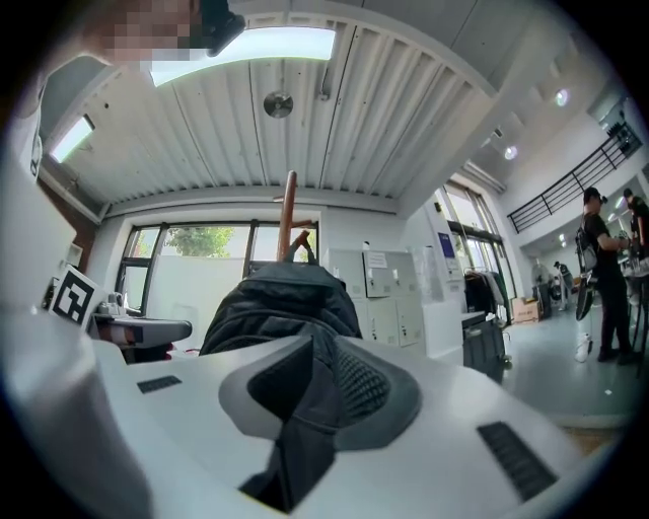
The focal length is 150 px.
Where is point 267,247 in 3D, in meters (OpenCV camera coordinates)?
(-0.819, -0.171, 2.039)

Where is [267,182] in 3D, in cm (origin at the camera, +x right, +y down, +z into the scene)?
(-79.1, -103.5, 184.9)

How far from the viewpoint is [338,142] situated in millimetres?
1376

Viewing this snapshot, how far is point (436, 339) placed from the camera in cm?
124.5

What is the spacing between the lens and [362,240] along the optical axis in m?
1.98

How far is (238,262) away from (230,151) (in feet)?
4.47

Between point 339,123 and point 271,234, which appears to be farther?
point 271,234

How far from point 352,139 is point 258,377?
1858 mm

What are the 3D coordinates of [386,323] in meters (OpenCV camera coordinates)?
(0.528, 0.557, 1.230)

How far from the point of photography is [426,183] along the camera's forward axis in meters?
1.59

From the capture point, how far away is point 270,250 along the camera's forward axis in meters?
2.03

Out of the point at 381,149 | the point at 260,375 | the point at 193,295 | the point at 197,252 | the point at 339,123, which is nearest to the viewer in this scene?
the point at 260,375

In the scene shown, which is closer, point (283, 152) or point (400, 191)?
point (283, 152)

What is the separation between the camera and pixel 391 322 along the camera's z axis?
124.0 cm

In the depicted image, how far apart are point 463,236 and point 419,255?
101.55 inches

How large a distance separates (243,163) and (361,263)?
5.778ft

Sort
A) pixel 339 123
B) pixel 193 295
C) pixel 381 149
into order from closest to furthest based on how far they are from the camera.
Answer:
1. pixel 339 123
2. pixel 381 149
3. pixel 193 295

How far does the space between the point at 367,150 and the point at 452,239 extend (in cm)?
229.3

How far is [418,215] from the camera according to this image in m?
2.38

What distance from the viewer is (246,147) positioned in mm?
1329

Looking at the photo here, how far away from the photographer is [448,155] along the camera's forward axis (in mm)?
1166

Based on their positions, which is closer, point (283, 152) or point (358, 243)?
point (283, 152)

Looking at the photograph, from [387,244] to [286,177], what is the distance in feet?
5.33
